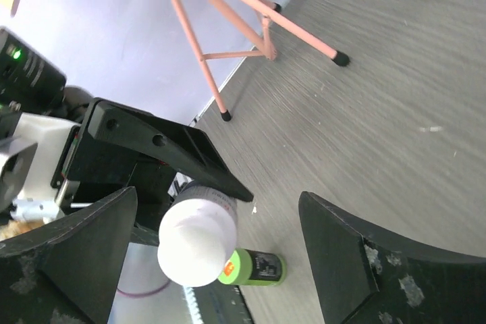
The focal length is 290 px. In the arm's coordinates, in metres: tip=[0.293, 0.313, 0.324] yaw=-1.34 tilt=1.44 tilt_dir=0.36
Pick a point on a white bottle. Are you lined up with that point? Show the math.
White bottle: pixel (198, 225)
Going straight down, the gripper lands at: (398, 267)
Offset right in the image ≈ -0.022 m
Offset up in the image ≈ -0.009 m (measured in the arm's xy plane; from this camera angle, the point appears above the landing spot)
Image right, in the arm's axes = (cos(yaw), sin(yaw)) = (cos(-1.34), sin(-1.34)) = (0.229, -0.973)
Image up, in the arm's axes = (-sin(yaw), cos(yaw)) = (0.973, 0.229)
Move = offset right · image right + offset up · image up = -0.022 · (0.229, -0.973) + (-0.009) · (0.973, 0.229) = (-0.014, 0.019) m
New position = tip + move = (0.293, 0.313) + (-0.014, 0.019) = (0.279, 0.332) m
Length of the move = √((-0.014)² + 0.019²) = 0.024 m
Lined up (within 0.02 m)? 0.024 ≥ 0.02, so no
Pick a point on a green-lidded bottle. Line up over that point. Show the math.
Green-lidded bottle: pixel (254, 268)
Going straight down, the gripper lands at: (398, 267)
Offset right in the image ≈ -0.158 m
Offset up in the image ≈ 0.007 m
Image right, in the arm's axes = (cos(yaw), sin(yaw)) = (cos(-1.34), sin(-1.34)) = (0.229, -0.973)
Image up, in the arm's axes = (-sin(yaw), cos(yaw)) = (0.973, 0.229)
Move = offset right · image right + offset up · image up = -0.158 · (0.229, -0.973) + 0.007 · (0.973, 0.229) = (-0.029, 0.155) m
New position = tip + move = (0.293, 0.313) + (-0.029, 0.155) = (0.264, 0.468) m
Length of the move = √((-0.029)² + 0.155²) = 0.158 m
Lined up to begin with (within 0.02 m)? 0.158 ≥ 0.02, so no
